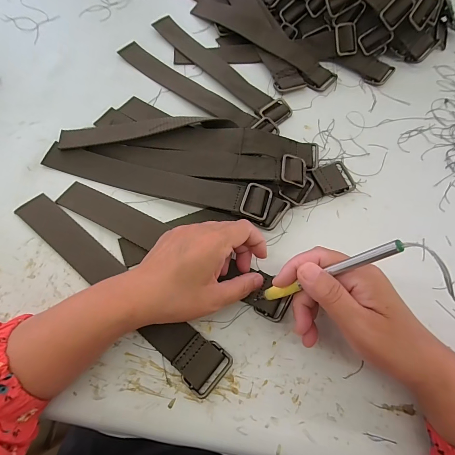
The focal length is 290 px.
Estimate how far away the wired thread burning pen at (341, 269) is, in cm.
23.7
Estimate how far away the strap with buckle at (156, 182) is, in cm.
33.9
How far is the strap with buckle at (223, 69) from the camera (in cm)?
43.1
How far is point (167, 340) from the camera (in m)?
0.287
